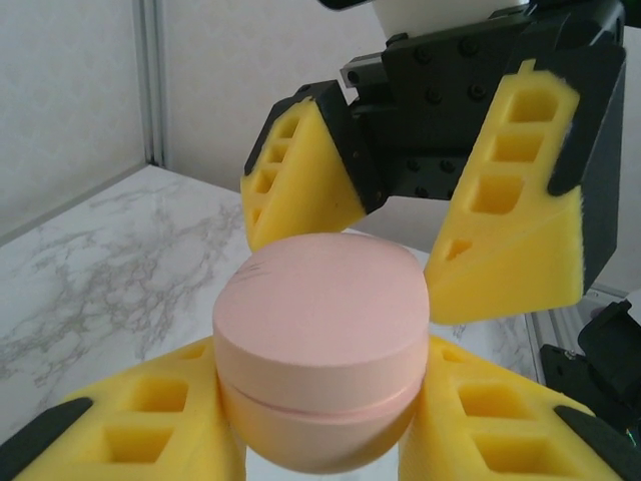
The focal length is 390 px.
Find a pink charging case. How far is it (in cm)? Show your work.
Pixel: (322, 318)
Opposite edges: (215, 353), (427, 353)
Size in the image = 427 - 215 = 212 px
True size ≈ 3.7 cm
Depth = focal length × true size / size in the image = 390 × 3.7 / 212 = 6.8 cm
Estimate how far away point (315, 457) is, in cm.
6.7
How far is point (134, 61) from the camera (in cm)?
69.4
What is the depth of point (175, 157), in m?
0.831
